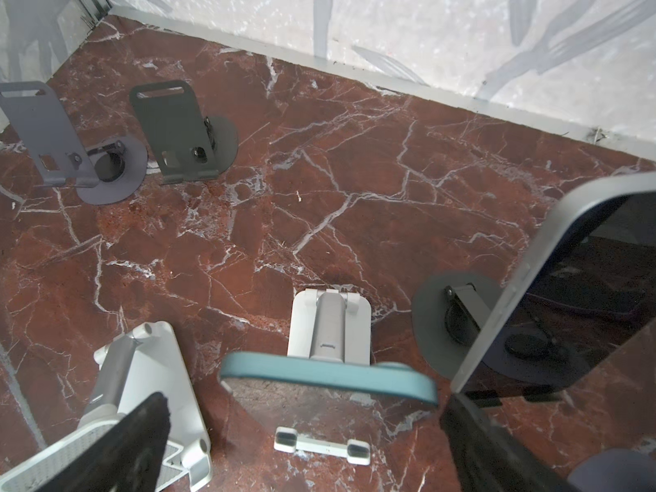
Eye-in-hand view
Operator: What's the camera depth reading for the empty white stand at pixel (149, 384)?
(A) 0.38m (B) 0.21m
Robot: B
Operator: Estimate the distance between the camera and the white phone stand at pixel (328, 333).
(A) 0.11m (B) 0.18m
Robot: B
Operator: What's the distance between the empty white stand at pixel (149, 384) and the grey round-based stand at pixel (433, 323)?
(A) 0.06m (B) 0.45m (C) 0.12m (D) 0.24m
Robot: D
